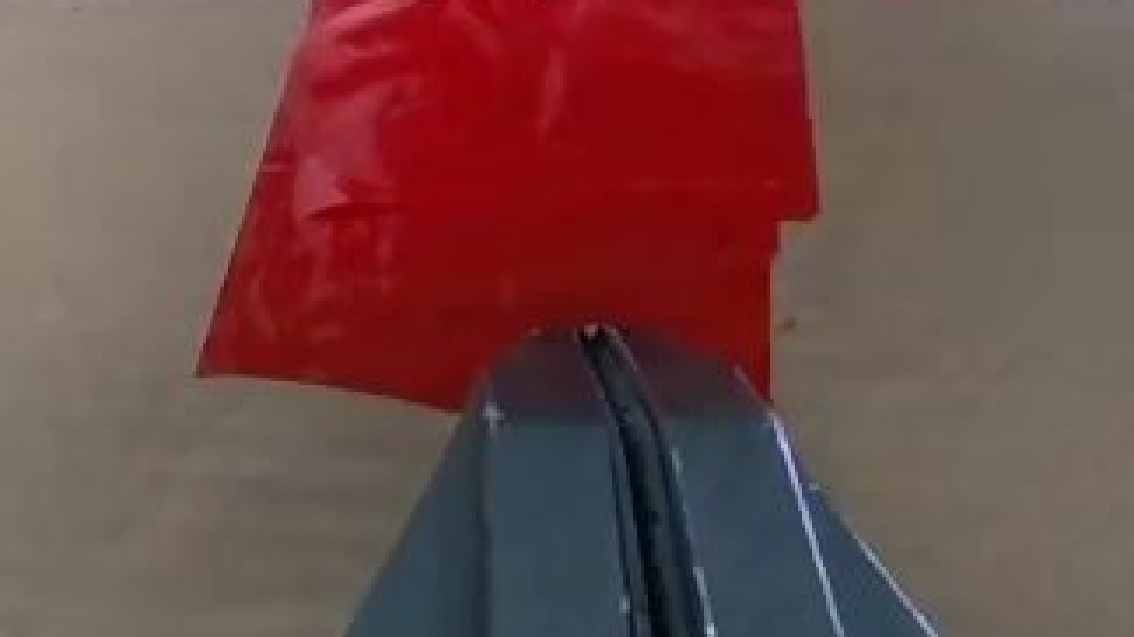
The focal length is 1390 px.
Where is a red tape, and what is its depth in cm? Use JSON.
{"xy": [530, 162], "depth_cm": 11.8}
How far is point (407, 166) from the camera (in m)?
0.12
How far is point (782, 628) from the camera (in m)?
0.06
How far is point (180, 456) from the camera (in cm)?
10.8
